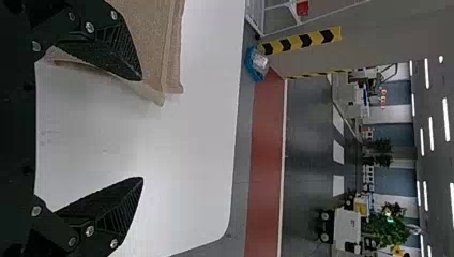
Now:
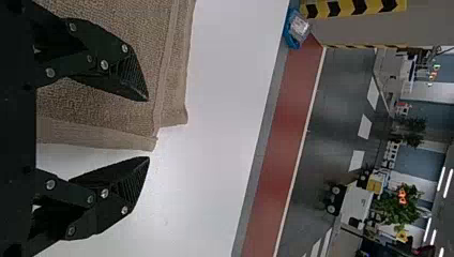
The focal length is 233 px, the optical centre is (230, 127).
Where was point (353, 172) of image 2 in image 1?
[338, 198]
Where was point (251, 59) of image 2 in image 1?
[224, 40]
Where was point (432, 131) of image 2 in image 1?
[397, 150]
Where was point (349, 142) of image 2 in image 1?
[327, 168]
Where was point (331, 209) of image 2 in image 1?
[324, 237]
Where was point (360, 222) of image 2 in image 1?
[355, 245]
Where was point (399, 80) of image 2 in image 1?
[357, 106]
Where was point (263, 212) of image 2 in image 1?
[257, 245]
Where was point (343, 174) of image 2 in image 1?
[328, 200]
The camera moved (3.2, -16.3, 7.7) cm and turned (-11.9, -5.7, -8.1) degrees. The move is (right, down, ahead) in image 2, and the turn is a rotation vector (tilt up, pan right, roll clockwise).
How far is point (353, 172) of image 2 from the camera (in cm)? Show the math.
Match in image 1: (338, 198)
Lens distortion: small
With the camera's turn undone = (338, 198) rotated by (11.9, 5.7, 8.1) degrees = (354, 166)
Disparity in y = 166 - 172 = -6 px, too small to triangulate
Estimated depth ≈ 673.6 cm
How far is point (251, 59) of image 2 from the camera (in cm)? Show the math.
Match in image 1: (224, 40)
Lens distortion: small
With the camera's turn undone = (224, 40) rotated by (11.9, 5.7, 8.1) degrees = (265, -19)
Disparity in y = -19 - 59 = -78 px
Pixels from centre = -19 - 127 = -146 px
Depth = (focal length * move down - pixels from centre * move ahead) / disparity = (233 * (-16.3) - (-146) * 7.7) / (-78) = (-3797.9 - (-1124.2)) / (-78) = -2673.7 / (-78) = 34.3 cm
